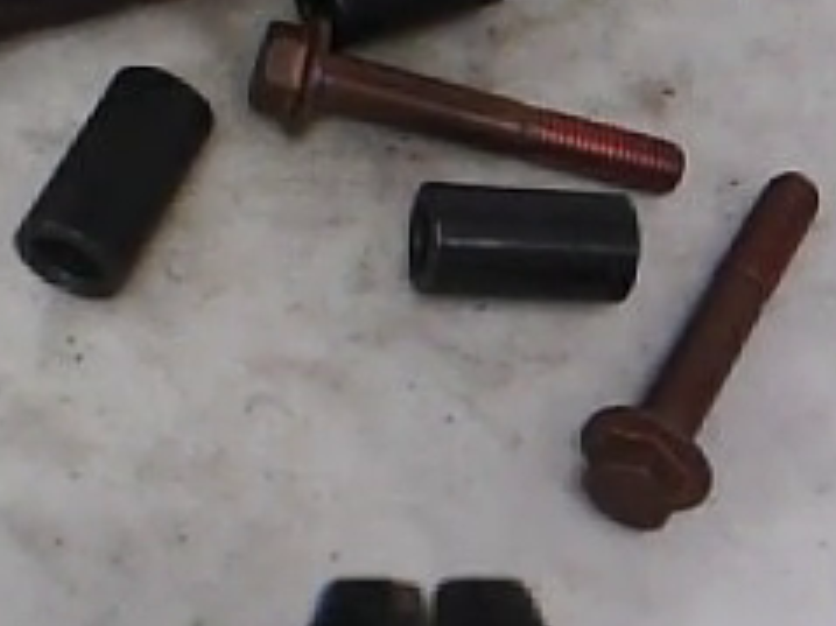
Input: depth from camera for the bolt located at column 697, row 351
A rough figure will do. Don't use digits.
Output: two hundred sixty-nine millimetres
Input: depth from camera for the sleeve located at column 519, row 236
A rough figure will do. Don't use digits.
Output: two hundred sixty-seven millimetres
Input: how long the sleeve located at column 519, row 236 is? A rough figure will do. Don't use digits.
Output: thirty-six millimetres
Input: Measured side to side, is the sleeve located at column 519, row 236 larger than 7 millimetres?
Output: yes
